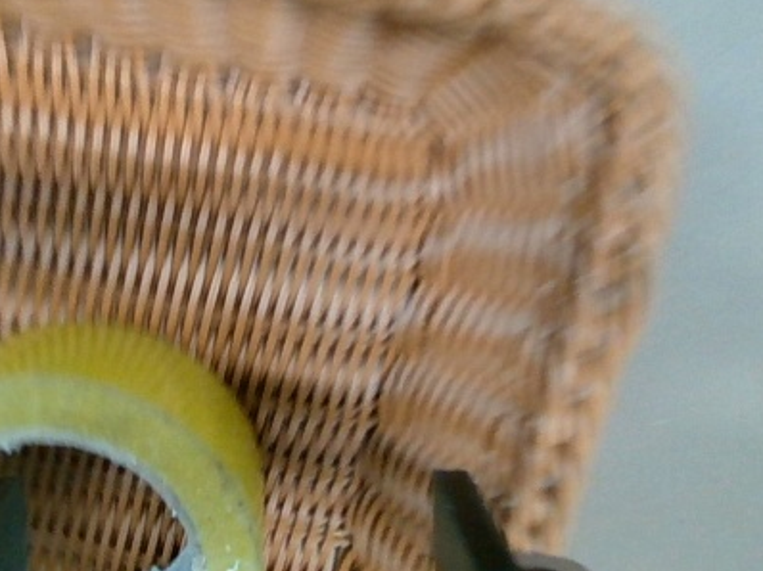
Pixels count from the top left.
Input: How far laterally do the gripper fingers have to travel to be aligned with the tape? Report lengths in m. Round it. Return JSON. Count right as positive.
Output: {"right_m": -0.03}
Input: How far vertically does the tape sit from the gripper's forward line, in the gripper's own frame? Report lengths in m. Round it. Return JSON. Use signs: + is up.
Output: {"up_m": 0.02}
